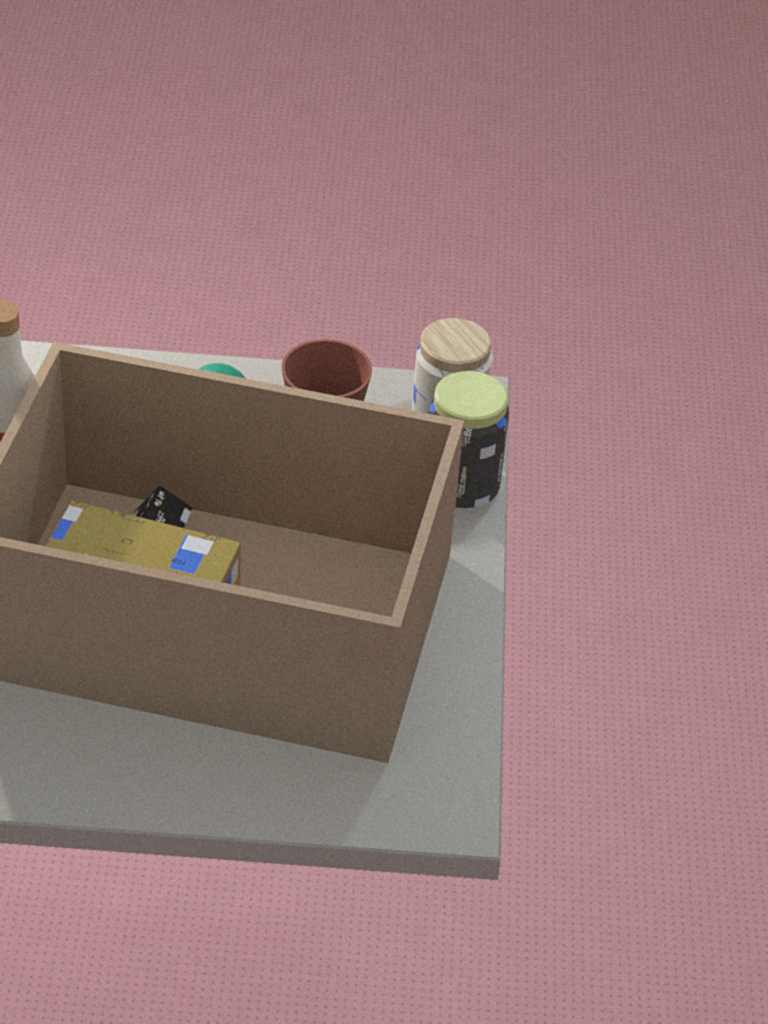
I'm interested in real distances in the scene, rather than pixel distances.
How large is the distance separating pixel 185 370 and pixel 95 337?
1527 millimetres

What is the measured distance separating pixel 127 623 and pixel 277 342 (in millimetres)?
1692

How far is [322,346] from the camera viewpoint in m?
2.29

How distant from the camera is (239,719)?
2018 mm

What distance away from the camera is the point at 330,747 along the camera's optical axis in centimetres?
201.6

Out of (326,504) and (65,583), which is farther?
(326,504)

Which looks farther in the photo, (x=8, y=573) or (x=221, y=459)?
(x=221, y=459)

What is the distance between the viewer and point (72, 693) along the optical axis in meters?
2.04

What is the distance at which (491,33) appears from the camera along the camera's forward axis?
14.043 feet

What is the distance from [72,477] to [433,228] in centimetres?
172.1

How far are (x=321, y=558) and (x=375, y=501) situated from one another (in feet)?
0.25

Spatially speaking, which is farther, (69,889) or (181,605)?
(69,889)

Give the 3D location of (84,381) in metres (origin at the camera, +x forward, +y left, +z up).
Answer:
(2.138, 0.272, 0.119)

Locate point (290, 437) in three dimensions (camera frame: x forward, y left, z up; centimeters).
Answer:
(212.8, 8.5, 6.7)

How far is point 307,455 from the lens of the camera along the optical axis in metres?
2.14

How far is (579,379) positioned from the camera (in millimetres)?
3596

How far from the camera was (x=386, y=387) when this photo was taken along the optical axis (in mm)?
2366
